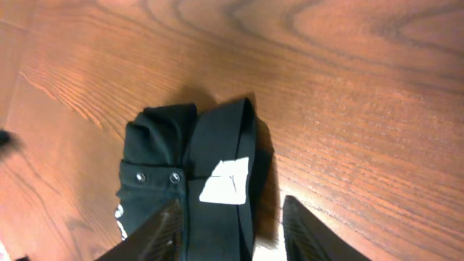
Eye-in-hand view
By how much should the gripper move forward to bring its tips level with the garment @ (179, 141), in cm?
Approximately 17.6 centimeters.
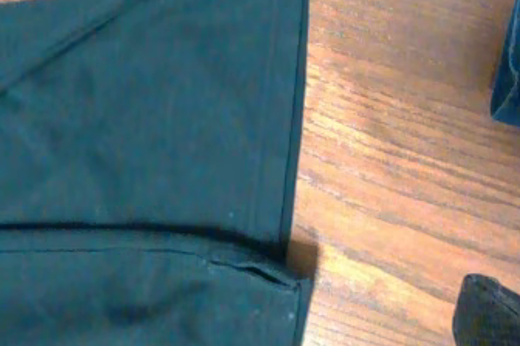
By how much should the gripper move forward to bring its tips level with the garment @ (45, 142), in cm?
Approximately 20.6 centimeters.
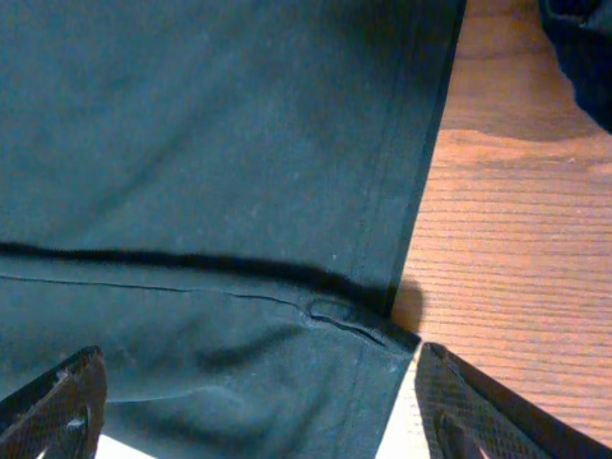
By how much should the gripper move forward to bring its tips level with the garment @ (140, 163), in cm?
Approximately 13.8 centimeters.
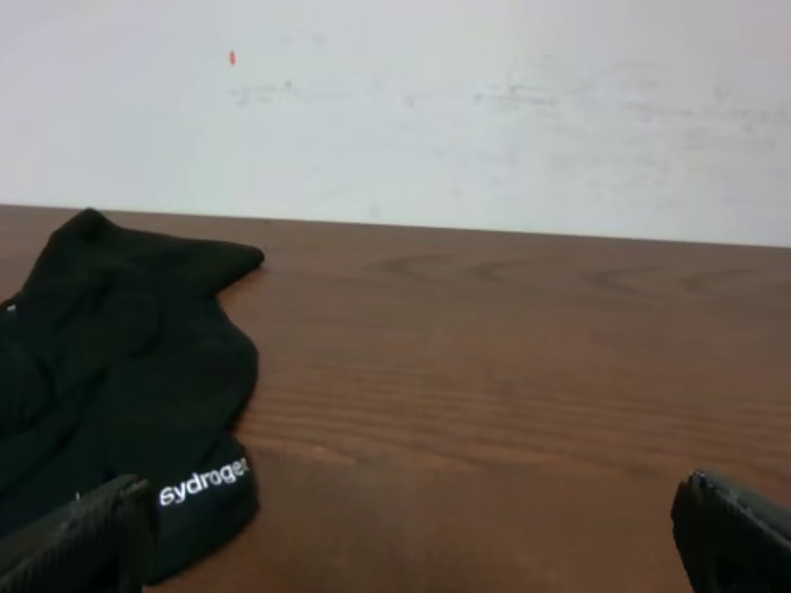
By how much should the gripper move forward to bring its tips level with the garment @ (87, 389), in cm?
Approximately 20.4 centimeters.
